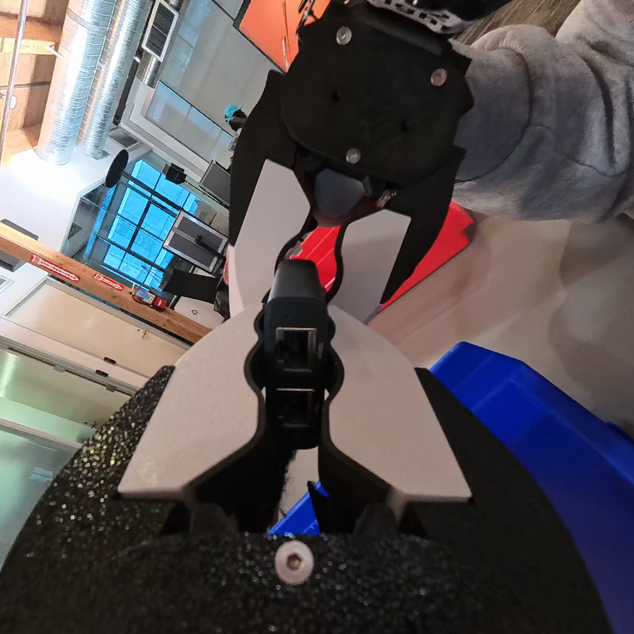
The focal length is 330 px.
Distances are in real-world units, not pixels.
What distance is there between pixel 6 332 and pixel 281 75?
499.2 centimetres

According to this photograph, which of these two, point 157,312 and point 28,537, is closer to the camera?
point 28,537

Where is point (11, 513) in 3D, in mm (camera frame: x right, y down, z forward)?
(-2757, 1774, 2672)

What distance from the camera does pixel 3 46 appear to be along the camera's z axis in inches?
114.28

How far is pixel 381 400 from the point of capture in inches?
3.31

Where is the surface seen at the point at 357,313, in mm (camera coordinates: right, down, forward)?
(19, -1, 160)

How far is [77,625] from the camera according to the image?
0.039 metres

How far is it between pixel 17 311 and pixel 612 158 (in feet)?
17.486

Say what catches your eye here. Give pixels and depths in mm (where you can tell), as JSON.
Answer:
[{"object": "red bin", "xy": [446, 233]}, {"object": "small black adapter box", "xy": [295, 366], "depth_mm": 97}, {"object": "pale table", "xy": [578, 302], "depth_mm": 297}, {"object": "grey sleeve", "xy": [578, 110], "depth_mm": 227}]

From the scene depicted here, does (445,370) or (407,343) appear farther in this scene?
(407,343)

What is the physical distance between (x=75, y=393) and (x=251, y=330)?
5040 mm

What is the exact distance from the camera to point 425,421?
79 millimetres

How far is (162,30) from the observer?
197.98 inches

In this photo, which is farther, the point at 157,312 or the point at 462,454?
the point at 157,312

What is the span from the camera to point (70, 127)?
3952 millimetres

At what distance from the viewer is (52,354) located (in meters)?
3.725

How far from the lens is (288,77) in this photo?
0.137 meters

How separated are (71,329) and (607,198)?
5.261 meters
